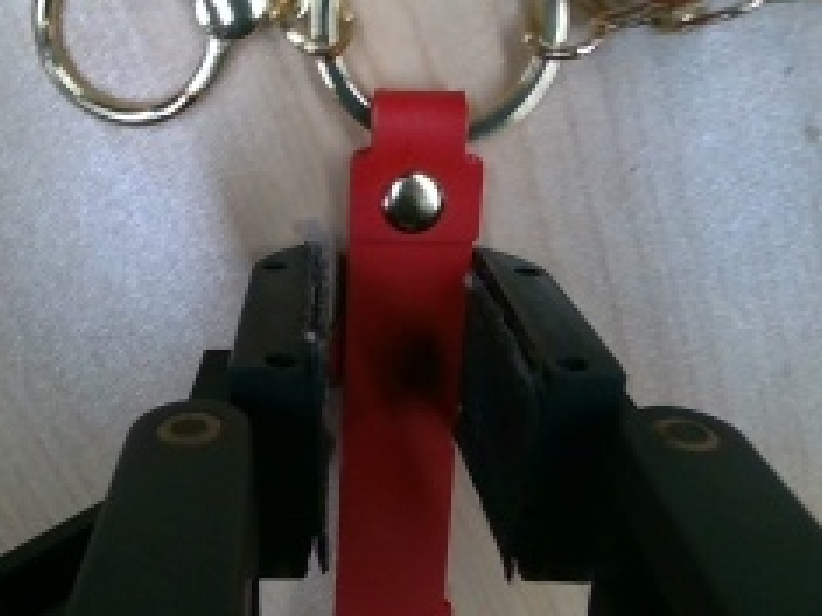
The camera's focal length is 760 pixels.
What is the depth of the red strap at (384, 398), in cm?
9.6
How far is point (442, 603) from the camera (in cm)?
10.1
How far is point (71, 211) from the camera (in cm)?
10.5
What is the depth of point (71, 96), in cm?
9.8
